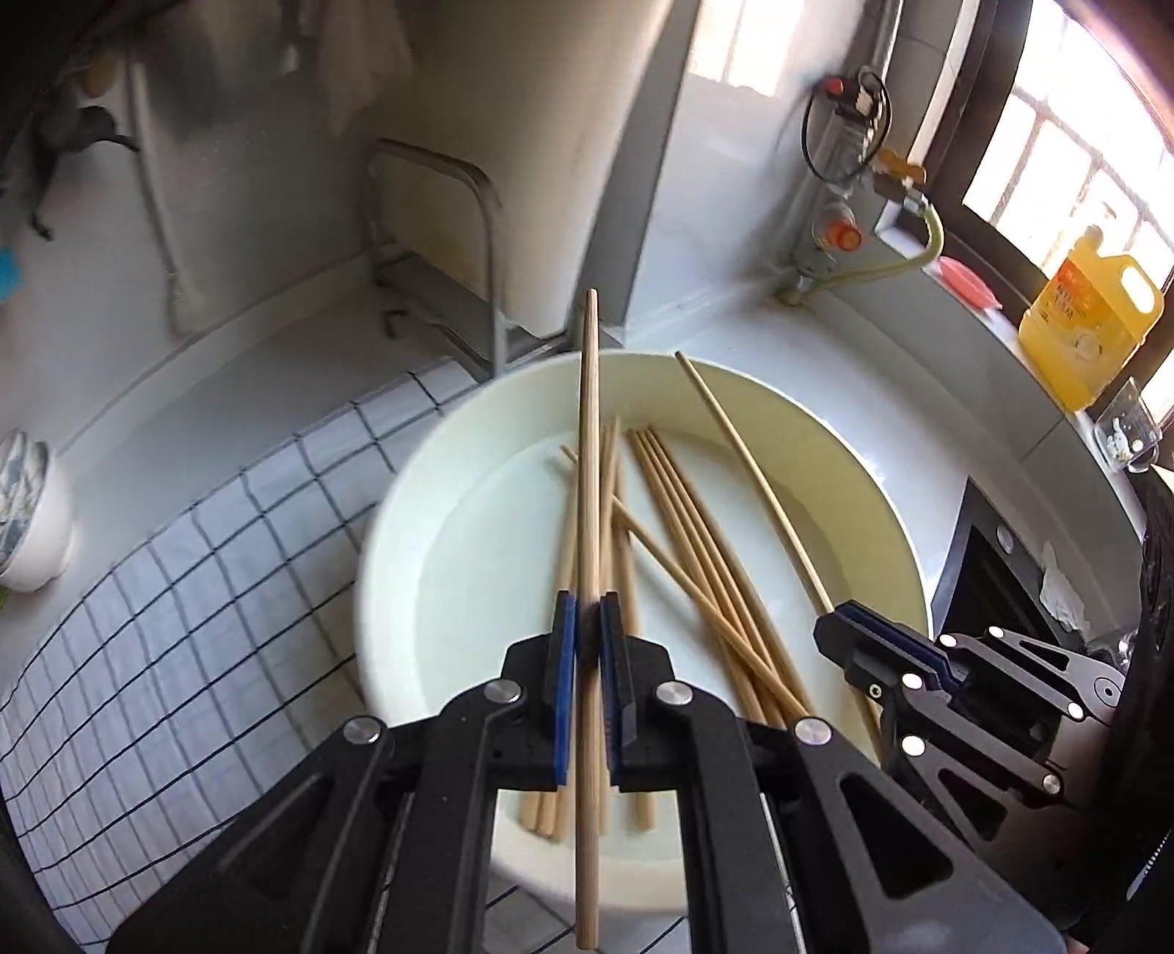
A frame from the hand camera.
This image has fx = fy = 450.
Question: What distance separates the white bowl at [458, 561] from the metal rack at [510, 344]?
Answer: 0.164 m.

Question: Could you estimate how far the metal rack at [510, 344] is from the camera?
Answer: 0.310 m.

